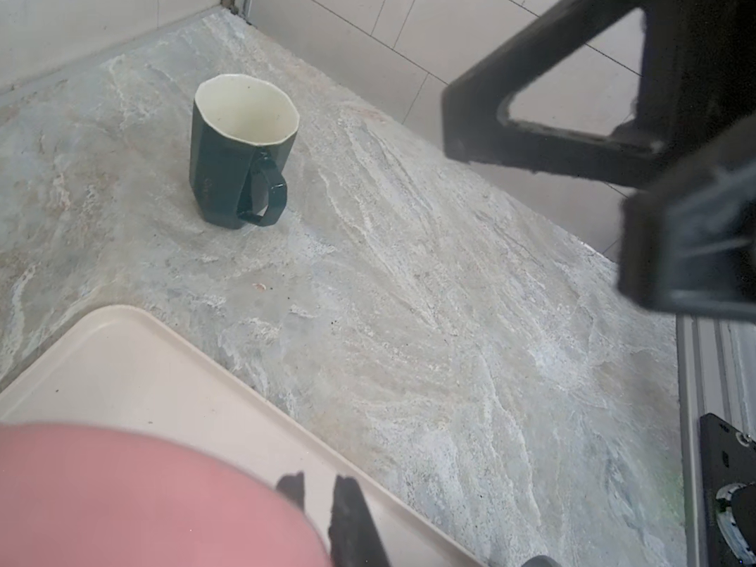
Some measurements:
> Hey, how wide's the dark green mug?
[A] 16.1 cm
[B] 7.8 cm
[C] 5.4 cm
[D] 11.2 cm
B
